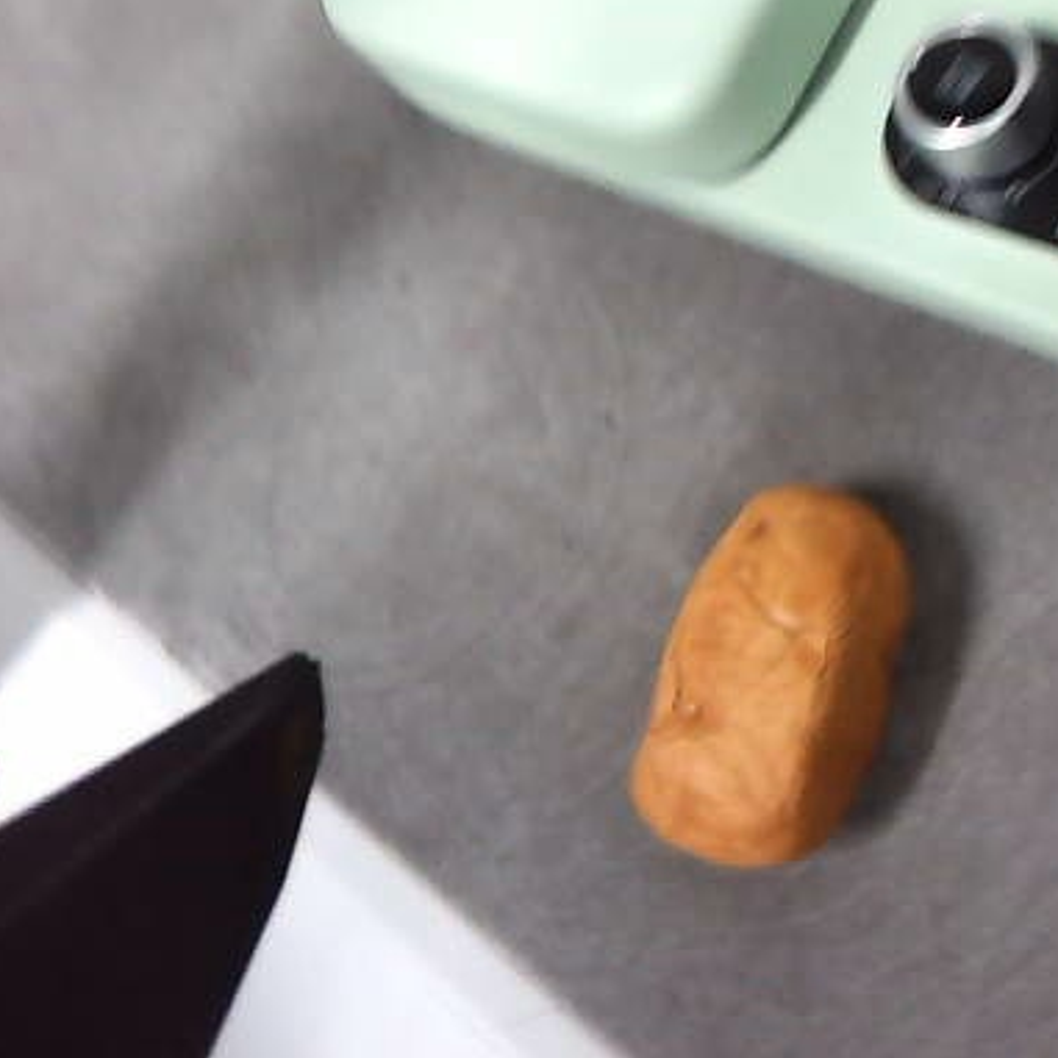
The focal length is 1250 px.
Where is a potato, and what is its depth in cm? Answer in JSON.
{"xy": [776, 676], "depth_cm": 28.5}
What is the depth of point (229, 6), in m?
0.550
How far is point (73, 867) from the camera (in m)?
0.083
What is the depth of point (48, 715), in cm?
45.6
